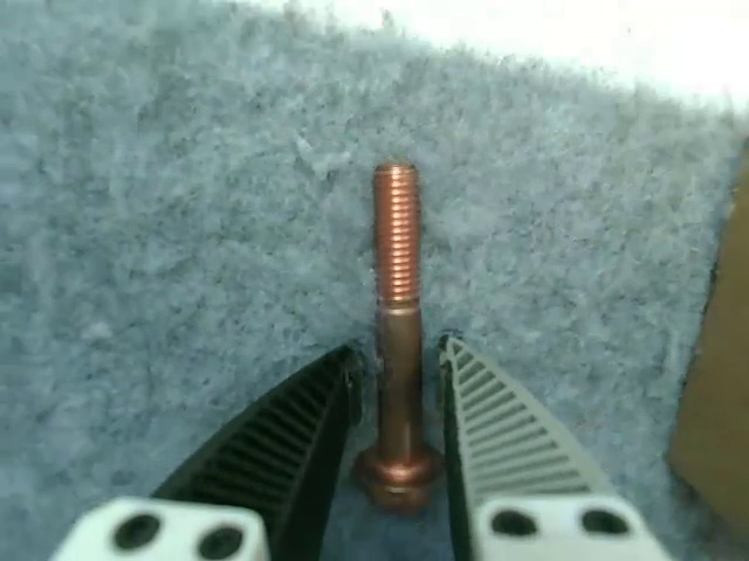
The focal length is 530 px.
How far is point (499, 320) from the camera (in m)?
0.116
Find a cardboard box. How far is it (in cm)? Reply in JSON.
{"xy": [708, 452], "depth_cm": 11.7}
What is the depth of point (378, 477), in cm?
11.0
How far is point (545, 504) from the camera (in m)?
0.075
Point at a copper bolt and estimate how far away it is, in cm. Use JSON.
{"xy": [396, 470], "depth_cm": 11.0}
